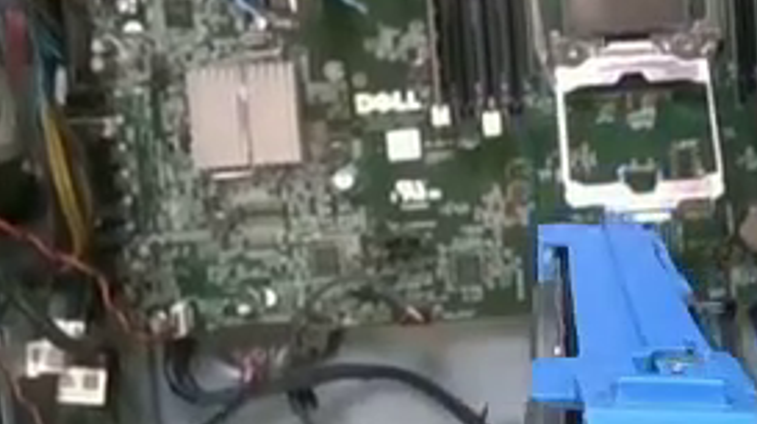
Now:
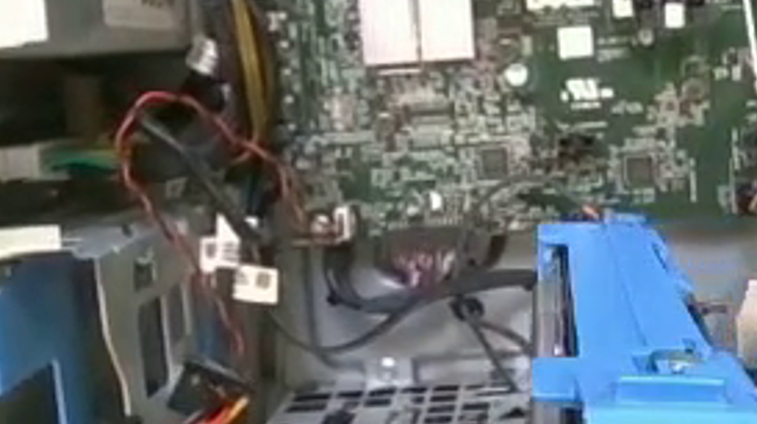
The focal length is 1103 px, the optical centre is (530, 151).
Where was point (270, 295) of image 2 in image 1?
[98, 396]
